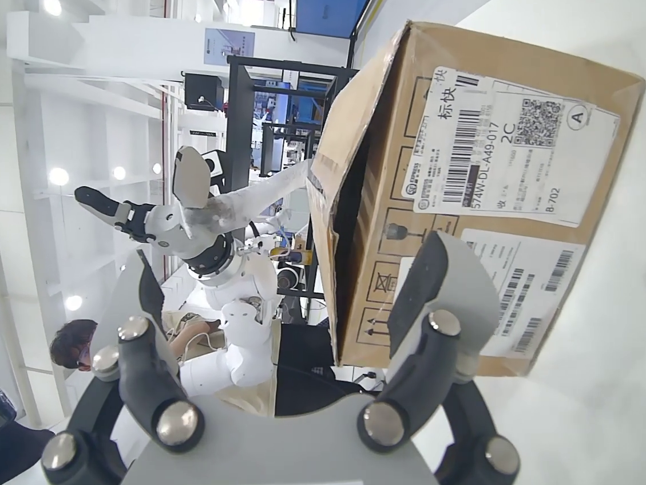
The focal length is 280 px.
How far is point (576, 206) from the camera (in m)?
0.18
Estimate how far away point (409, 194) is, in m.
0.18
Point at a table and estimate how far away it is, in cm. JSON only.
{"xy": [594, 408], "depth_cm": 17.0}
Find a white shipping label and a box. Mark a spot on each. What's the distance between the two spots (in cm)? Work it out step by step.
White shipping label: at (515, 142), depth ~ 16.5 cm
Box: at (382, 172), depth ~ 17.4 cm
Difference in the image plane ~ 8.4 cm
Depth difference = 17.4 - 16.5 = 0.9 cm
Straight-line distance = sqrt(difference in the image plane**2 + depth difference**2) = sqrt(8.4**2 + 0.9**2) = 8.4 cm
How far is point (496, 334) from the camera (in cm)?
21.1
